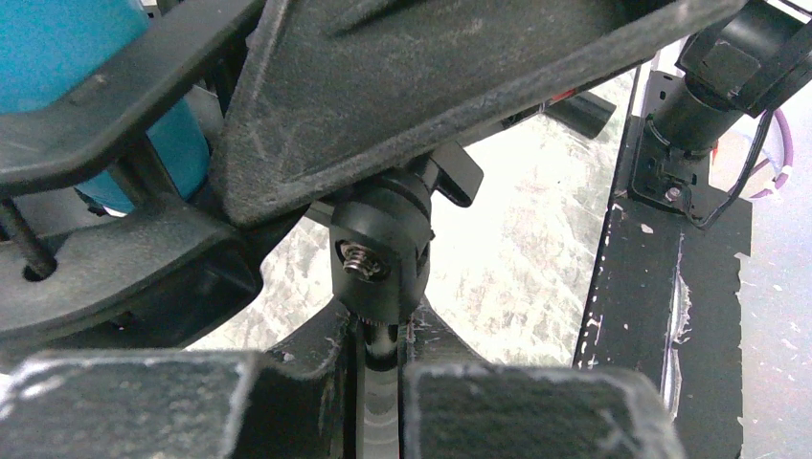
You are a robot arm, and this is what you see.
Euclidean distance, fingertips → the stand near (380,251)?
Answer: 7.7 centimetres
